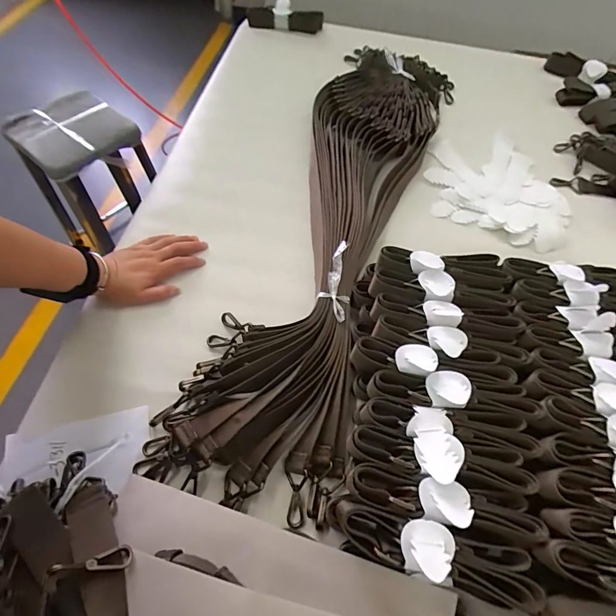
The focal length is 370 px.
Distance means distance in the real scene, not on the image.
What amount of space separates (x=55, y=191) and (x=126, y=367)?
1064 millimetres

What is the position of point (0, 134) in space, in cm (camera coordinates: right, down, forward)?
(-89.4, -50.3, 108.3)

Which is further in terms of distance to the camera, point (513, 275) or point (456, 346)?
point (513, 275)

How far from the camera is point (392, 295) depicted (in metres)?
0.501

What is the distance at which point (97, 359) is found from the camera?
1.644ft

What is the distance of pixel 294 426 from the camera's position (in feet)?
1.519

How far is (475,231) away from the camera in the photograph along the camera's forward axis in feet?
2.264

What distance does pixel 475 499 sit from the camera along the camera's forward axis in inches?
15.06

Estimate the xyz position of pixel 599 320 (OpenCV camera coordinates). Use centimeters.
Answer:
(37.2, 1.5, 47.5)

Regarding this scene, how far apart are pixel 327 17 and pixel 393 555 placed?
1281 millimetres

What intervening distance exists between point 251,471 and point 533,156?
0.836m

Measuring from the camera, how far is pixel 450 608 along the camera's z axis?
36.4cm

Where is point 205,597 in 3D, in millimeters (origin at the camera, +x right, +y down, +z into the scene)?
(-89, 251, 323)

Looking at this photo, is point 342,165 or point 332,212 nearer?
point 332,212

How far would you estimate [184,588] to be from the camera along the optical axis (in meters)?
0.326

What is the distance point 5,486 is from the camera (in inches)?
16.35

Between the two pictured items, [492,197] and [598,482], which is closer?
[598,482]

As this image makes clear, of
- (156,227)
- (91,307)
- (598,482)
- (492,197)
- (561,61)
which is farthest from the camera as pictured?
(561,61)

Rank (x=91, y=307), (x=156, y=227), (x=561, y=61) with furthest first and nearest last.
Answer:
1. (x=561, y=61)
2. (x=156, y=227)
3. (x=91, y=307)

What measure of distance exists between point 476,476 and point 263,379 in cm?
26.2

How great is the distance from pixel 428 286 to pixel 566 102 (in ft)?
2.514

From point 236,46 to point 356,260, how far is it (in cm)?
69.1

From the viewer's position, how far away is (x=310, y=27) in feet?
3.334
